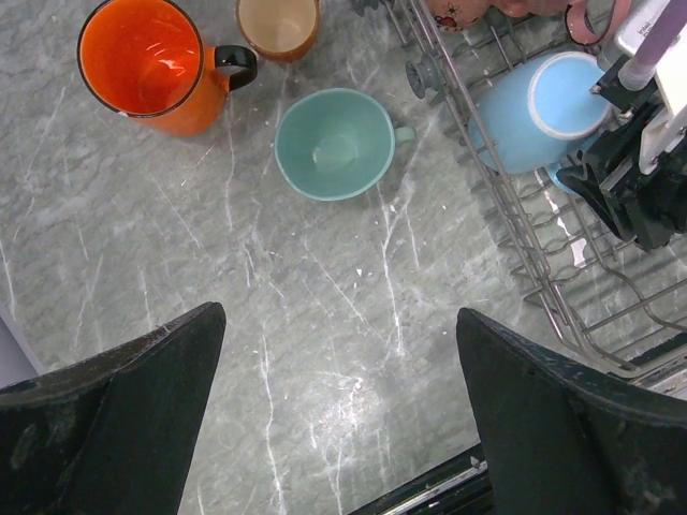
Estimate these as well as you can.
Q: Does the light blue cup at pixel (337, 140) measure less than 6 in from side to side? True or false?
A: true
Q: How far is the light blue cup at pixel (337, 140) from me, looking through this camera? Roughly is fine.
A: 15 in
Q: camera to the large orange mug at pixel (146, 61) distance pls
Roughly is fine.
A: 14 in
